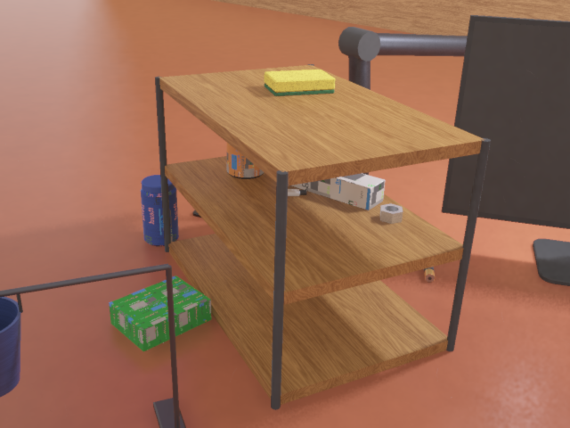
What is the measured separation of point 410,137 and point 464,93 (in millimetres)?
363

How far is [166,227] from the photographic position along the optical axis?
1198 millimetres

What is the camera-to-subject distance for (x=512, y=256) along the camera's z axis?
1247mm

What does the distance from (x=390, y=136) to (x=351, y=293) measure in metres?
0.339

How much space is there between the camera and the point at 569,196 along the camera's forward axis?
116.4 cm

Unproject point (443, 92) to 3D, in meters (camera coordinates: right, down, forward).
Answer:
(0.595, -0.455, 2.390)

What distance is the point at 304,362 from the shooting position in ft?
2.977

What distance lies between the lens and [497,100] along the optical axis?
1.126 metres

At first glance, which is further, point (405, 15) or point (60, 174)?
point (405, 15)

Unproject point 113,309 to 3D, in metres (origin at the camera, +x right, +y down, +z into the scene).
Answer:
(-0.264, 0.147, 0.984)

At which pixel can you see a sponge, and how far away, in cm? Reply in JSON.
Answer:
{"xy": [298, 82], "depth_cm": 99.4}

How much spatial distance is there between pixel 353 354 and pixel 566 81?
594mm

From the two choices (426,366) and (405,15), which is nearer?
(426,366)

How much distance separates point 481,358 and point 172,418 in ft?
1.515

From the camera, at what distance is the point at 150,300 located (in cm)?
99.9

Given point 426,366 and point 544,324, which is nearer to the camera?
point 426,366

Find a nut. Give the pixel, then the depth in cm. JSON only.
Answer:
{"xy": [391, 213], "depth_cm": 95.2}

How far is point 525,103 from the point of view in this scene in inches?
43.98

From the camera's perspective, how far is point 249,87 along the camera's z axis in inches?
40.84
